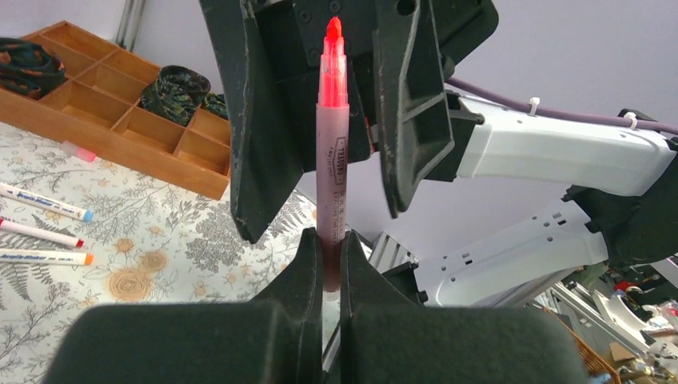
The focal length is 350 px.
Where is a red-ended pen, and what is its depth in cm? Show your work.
Location: (333, 94)
Edge pixels: (317, 154), (347, 154)
Apparent size = 347 − 317 = 30 px
Physical size ≈ 1.0 cm
Depth = focal length × physical size ÷ apparent size = 350 × 1.0 ÷ 30 = 11.7 cm
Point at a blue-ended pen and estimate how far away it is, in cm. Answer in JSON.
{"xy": [13, 192], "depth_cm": 37.6}
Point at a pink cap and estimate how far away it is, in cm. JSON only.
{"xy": [66, 146], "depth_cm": 46.0}
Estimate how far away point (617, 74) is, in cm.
54.3
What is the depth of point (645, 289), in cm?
109.6
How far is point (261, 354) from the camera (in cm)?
3.2
